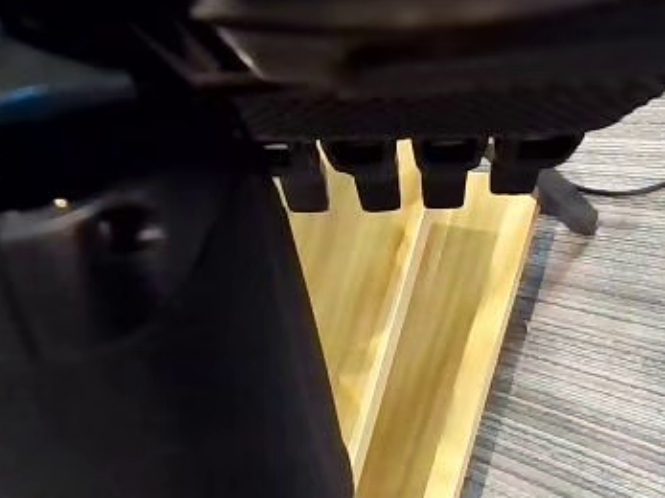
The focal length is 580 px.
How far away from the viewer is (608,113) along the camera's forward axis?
0.066 meters

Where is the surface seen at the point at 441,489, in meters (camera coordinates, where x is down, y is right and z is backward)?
(0.228, 0.104, -0.523)

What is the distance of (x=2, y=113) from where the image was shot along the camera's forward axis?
52 millimetres

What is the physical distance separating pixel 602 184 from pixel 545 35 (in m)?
0.603

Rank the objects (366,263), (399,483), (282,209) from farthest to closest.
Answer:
(399,483)
(366,263)
(282,209)

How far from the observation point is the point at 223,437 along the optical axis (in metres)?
0.061

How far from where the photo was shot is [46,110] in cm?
5.2

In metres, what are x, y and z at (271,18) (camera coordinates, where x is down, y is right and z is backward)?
(-0.019, -0.005, -0.050)

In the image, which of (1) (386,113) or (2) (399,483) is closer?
(1) (386,113)

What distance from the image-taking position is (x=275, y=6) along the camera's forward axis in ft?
0.161

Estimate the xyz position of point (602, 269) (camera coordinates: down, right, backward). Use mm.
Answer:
(20, 279, -570)

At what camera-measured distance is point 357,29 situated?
0.051 m

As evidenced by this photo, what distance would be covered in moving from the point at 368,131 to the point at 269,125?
11mm

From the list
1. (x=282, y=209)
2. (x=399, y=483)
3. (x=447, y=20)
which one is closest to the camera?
(x=447, y=20)

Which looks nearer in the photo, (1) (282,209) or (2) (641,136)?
(1) (282,209)

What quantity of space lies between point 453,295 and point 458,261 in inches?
1.31

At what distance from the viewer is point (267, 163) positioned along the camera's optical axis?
7.4cm

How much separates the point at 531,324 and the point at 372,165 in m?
0.547

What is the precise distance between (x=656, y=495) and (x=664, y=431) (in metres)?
0.059

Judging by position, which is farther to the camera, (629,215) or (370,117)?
(629,215)

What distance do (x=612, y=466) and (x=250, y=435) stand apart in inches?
22.39

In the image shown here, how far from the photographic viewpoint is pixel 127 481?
5.8 cm

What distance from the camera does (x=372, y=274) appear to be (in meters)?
0.390
